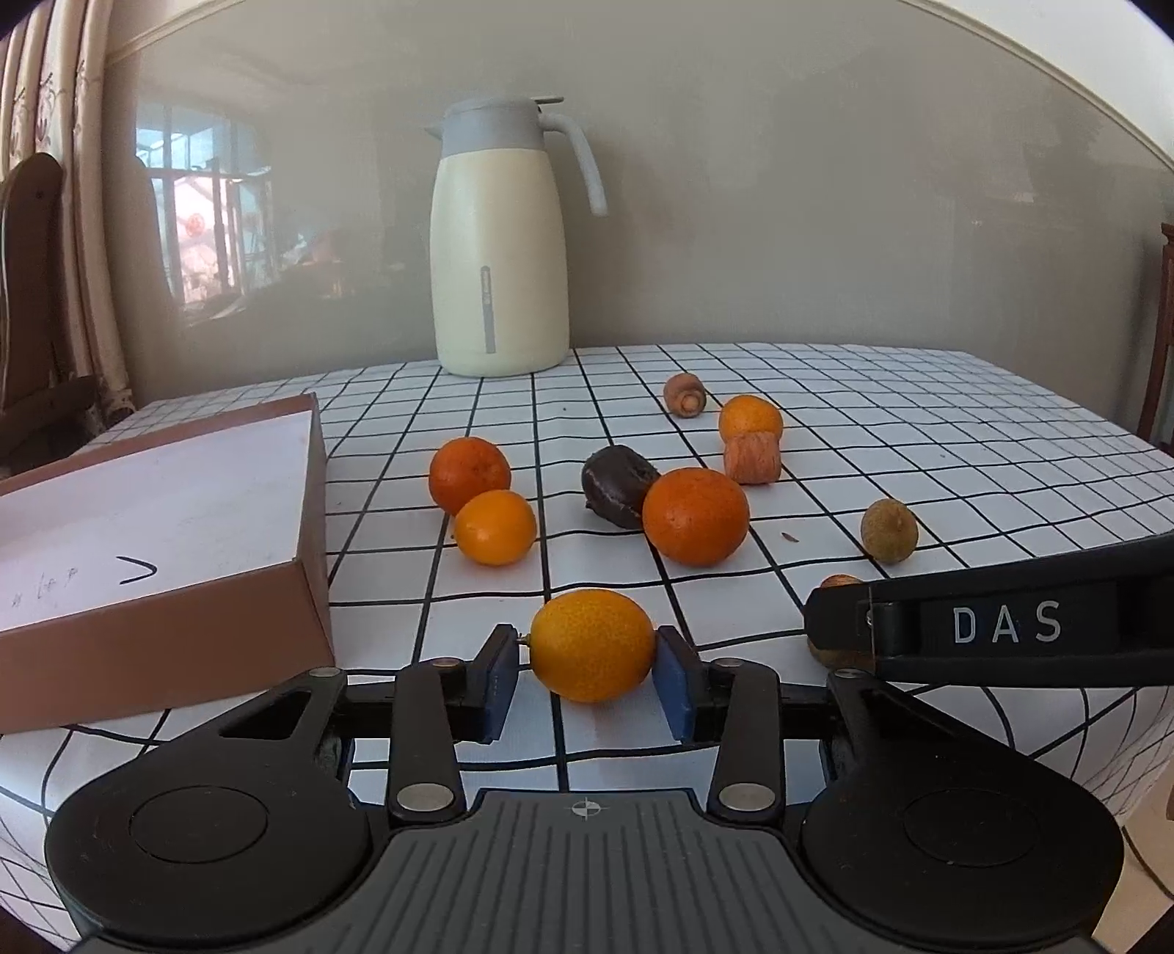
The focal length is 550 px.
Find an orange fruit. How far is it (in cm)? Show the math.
Pixel: (695, 511)
Edge pixels: (642, 516), (749, 516)
Apparent span = 749 − 642 = 107 px
Real span ≈ 4.3 cm
Distance = focal length × real span / apparent span = 550 × 4.3 / 107 = 22.1 cm
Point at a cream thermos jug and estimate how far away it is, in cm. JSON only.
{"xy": [499, 246], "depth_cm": 44.2}
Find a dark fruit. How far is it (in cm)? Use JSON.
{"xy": [617, 478], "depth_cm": 23.8}
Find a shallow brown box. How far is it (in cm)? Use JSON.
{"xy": [165, 561], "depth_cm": 22.3}
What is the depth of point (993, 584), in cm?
7.3
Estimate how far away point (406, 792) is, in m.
0.061
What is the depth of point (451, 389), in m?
0.475
